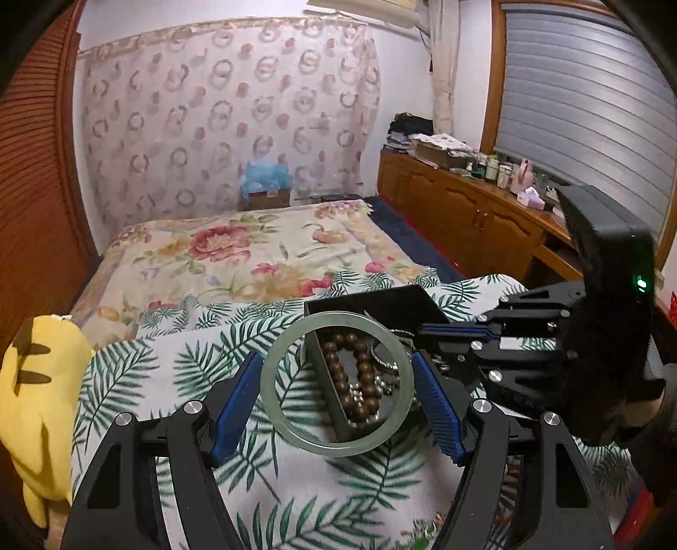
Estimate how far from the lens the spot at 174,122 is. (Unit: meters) 1.253
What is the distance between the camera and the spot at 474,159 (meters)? 1.469
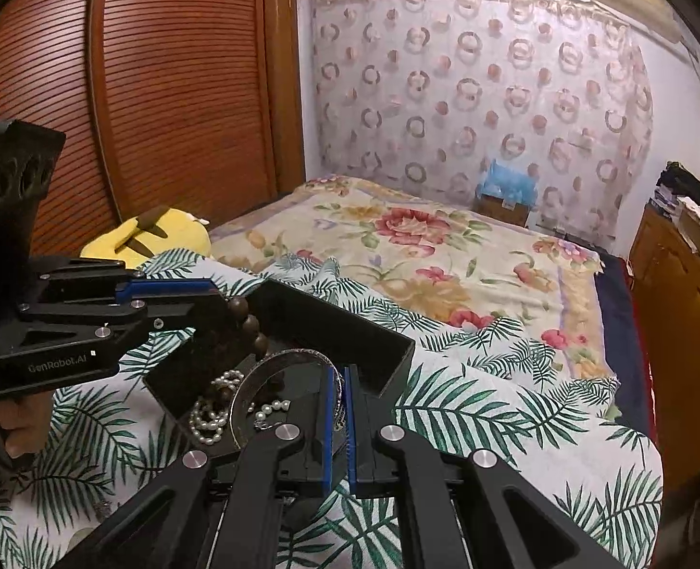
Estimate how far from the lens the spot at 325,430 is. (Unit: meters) 0.080
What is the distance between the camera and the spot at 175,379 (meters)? 0.172
